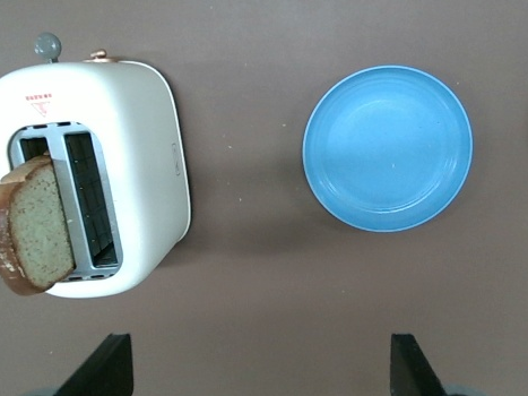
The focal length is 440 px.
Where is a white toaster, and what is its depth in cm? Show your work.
Position in the image: (102, 112)
Opposite edges: (69, 62), (116, 293)
Apparent size = √((116 - 69)² + (293 - 62)²) = 236 px
True size ≈ 21.6 cm
Distance = focal length × true size / apparent size = 440 × 21.6 / 236 = 40.3 cm
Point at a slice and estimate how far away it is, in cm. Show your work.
Position in the image: (27, 234)
Opposite edges: (12, 171), (41, 292)
Apparent size = √((41 - 12)² + (292 - 171)²) = 124 px
True size ≈ 10.3 cm
Distance = focal length × true size / apparent size = 440 × 10.3 / 124 = 36.5 cm
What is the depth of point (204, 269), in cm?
58.7
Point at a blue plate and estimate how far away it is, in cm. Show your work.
Position in the image: (389, 140)
Opposite edges: (303, 148), (472, 148)
Apparent size = 472 - 303 = 169 px
True size ≈ 19.8 cm
Distance = focal length × true size / apparent size = 440 × 19.8 / 169 = 51.6 cm
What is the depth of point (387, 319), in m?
0.592
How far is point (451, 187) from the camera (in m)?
0.527
